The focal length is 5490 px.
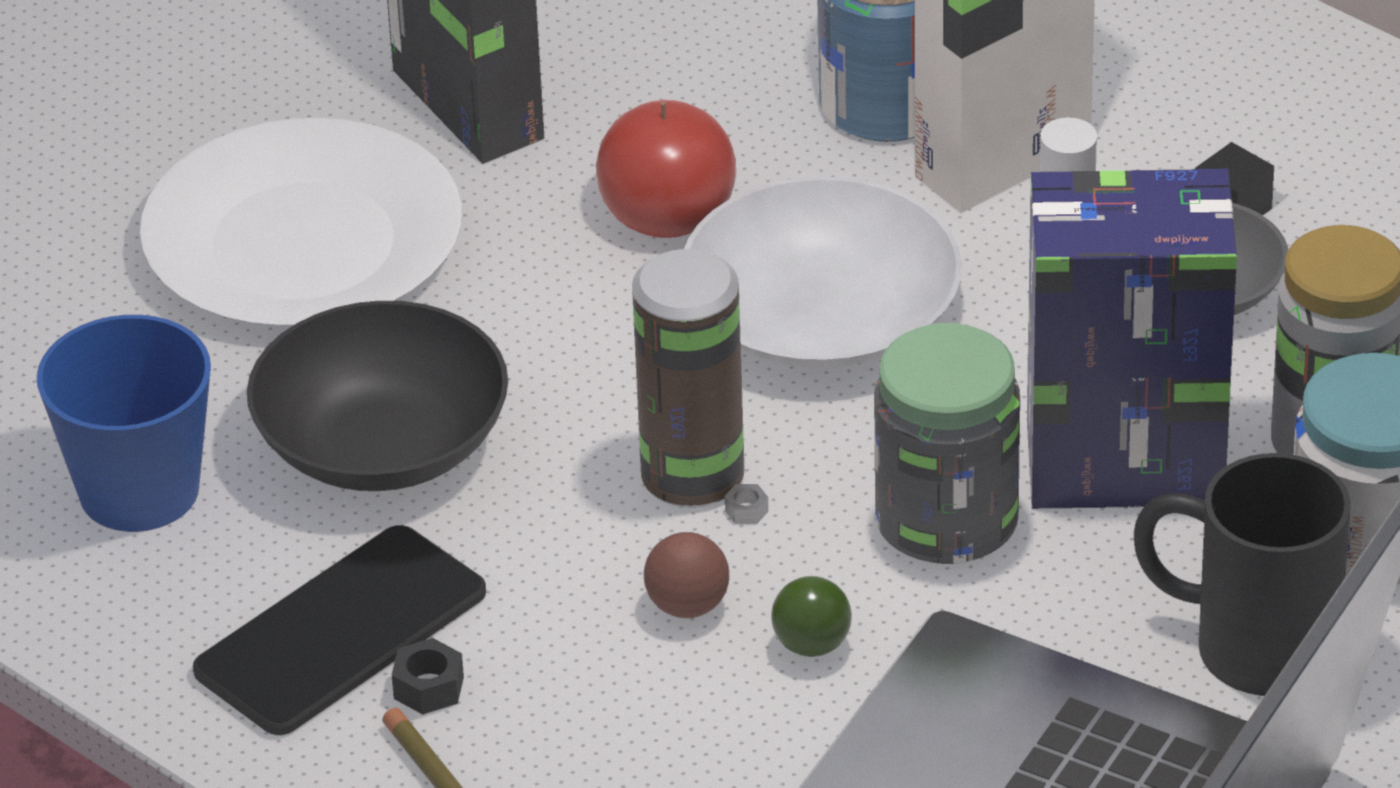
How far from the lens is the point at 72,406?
2.795 metres

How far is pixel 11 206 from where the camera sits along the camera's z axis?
9.796 ft

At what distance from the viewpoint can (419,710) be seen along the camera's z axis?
2685 millimetres

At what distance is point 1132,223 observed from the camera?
8.823ft

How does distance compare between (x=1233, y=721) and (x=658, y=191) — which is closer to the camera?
(x=1233, y=721)

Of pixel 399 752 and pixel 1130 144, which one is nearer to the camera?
pixel 399 752

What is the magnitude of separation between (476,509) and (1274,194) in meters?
0.485

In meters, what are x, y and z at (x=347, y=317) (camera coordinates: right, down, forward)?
(-0.183, -0.040, 2.856)

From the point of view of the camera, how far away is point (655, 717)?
2680 mm

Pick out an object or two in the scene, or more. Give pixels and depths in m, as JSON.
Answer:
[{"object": "bowl", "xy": [378, 394], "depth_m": 2.856}, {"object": "phone", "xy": [338, 629], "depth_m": 2.721}]

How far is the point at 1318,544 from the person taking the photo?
2.618 meters

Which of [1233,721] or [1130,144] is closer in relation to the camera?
[1233,721]

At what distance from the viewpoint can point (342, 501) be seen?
2.802m

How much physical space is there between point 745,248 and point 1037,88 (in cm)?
18.0

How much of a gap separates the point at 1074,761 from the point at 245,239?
591mm

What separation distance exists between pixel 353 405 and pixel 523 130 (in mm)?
229

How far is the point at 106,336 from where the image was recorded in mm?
2792

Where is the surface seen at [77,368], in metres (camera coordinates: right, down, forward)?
(-0.316, -0.013, 2.791)
